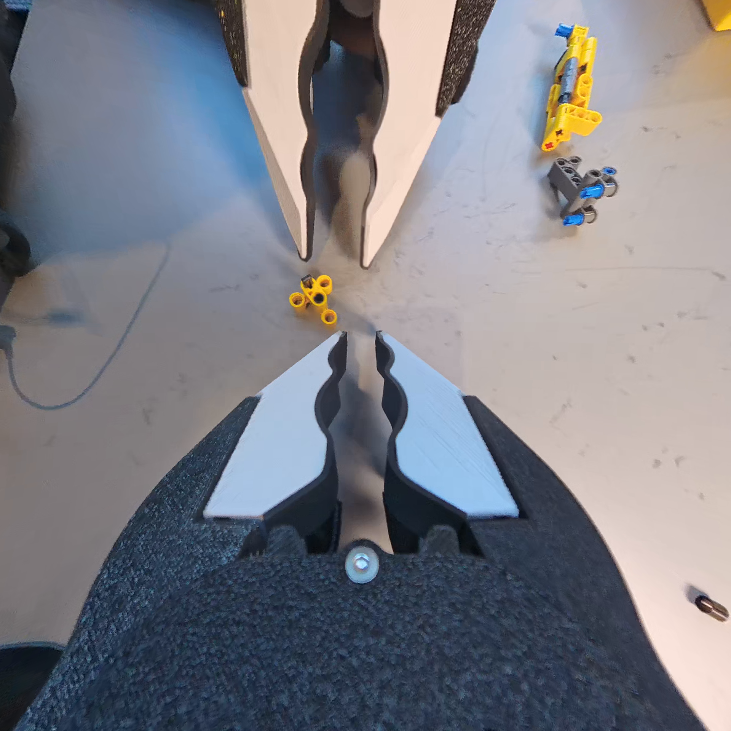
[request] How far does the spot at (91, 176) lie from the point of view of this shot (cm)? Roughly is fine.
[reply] 16
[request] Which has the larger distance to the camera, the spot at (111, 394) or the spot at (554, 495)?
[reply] spot at (111, 394)
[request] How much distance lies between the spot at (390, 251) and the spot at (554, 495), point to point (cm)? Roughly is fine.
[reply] 14
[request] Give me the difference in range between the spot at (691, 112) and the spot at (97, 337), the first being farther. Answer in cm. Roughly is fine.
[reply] 4
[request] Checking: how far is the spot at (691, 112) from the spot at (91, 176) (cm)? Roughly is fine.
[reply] 35
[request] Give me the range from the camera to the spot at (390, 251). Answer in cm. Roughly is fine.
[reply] 17
